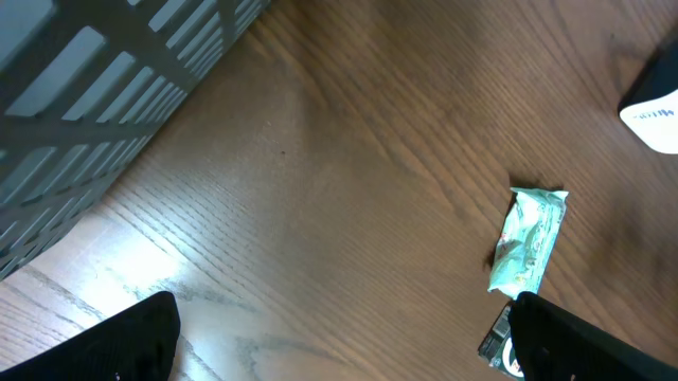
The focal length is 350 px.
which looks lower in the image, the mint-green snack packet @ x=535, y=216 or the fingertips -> The fingertips
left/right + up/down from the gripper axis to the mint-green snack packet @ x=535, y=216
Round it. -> Right by 7in, down by 4in
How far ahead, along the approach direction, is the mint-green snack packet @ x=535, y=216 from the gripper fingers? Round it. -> 9in
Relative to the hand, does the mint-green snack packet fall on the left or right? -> Right
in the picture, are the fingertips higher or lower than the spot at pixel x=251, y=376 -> Higher
